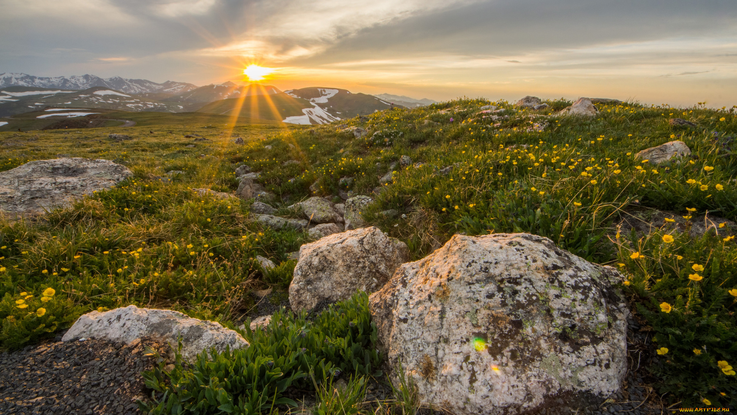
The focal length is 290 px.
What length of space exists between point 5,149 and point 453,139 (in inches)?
1383

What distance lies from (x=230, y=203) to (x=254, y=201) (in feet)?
3.45

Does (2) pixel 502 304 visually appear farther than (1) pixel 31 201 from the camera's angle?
No

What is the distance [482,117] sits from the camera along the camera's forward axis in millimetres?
10797

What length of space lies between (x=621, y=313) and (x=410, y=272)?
6.17ft

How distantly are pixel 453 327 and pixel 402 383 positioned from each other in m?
0.63

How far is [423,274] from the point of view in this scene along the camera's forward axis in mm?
3102

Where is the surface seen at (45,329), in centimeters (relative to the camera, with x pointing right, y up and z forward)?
(-351, -132, 314)

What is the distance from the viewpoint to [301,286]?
4164 mm

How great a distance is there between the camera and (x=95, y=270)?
4.59 meters

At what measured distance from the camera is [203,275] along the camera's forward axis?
4703 mm

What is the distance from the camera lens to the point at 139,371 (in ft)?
8.54

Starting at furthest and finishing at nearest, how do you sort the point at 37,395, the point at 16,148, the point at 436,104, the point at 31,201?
the point at 16,148 > the point at 436,104 > the point at 31,201 > the point at 37,395

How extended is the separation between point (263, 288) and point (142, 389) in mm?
2575

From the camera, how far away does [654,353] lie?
2.31 m

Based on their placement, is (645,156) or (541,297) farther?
(645,156)

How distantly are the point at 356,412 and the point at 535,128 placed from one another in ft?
29.3

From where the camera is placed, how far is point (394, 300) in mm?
2986

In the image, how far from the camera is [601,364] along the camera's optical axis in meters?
2.20

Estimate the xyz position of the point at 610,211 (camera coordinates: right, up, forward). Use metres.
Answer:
(3.30, -0.05, 3.95)

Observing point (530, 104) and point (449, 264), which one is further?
point (530, 104)

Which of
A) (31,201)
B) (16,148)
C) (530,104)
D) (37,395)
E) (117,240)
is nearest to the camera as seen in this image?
(37,395)

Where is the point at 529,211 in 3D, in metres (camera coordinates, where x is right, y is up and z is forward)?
(2.23, -0.06, 4.00)
